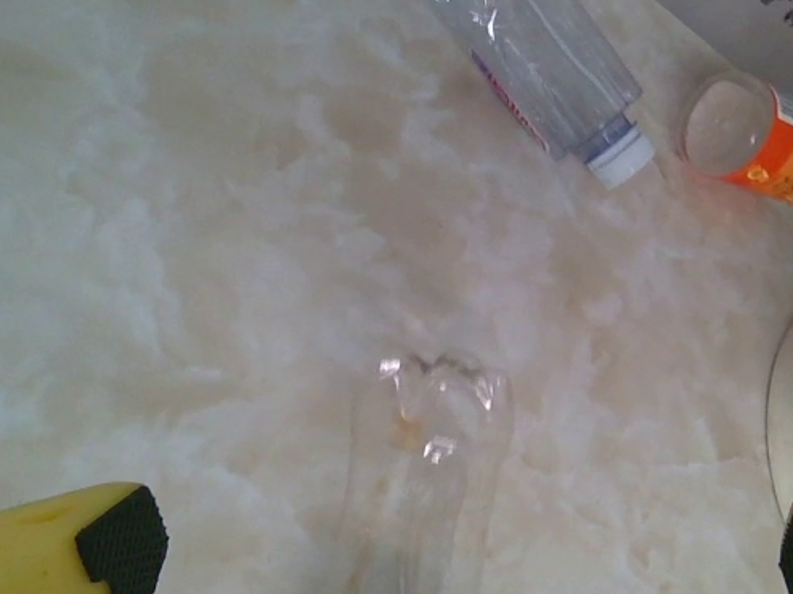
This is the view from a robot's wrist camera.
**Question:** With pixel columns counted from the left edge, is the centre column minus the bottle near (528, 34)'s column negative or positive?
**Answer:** negative

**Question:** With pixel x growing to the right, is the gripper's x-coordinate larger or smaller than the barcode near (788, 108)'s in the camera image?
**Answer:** smaller

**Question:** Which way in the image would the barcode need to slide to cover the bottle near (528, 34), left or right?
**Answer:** left

